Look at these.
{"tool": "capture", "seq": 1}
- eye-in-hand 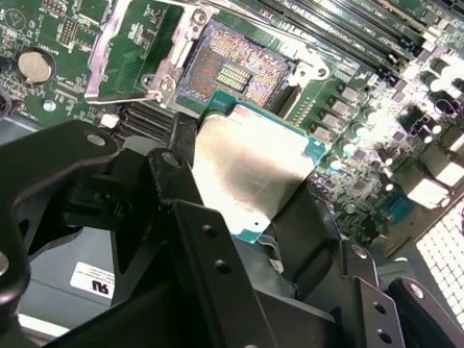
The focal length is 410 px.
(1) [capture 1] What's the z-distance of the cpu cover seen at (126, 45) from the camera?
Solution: I'd estimate 25 centimetres.
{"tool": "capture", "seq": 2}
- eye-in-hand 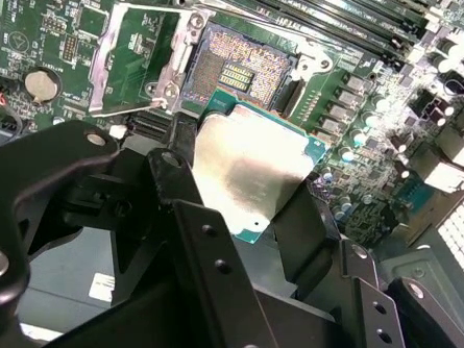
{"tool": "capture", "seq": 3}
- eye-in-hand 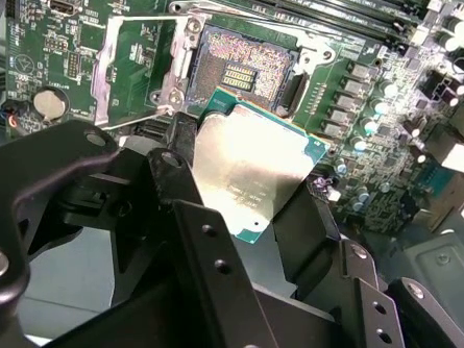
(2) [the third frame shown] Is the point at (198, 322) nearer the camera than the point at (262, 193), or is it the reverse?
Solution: That would be the point at (198, 322).
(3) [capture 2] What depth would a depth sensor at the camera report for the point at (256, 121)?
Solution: Depth: 14 centimetres.
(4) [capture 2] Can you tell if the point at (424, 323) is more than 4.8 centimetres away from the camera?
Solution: Yes
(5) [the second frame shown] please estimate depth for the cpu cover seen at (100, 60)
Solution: Roughly 20 centimetres from the viewpoint.
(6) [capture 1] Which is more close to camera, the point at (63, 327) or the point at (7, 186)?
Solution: That's the point at (7, 186).
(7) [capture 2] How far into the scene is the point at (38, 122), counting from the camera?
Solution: Estimated at 28 centimetres.
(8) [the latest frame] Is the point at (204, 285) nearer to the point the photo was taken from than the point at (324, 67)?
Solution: Yes
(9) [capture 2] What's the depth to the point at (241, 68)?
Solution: 26 centimetres or so.
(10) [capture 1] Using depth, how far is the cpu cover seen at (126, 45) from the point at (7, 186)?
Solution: Estimated: 20 centimetres.
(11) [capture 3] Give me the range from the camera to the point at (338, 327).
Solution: It's roughly 9 centimetres from the lens.
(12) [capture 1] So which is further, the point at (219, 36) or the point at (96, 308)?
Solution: The point at (219, 36) is the more distant one.
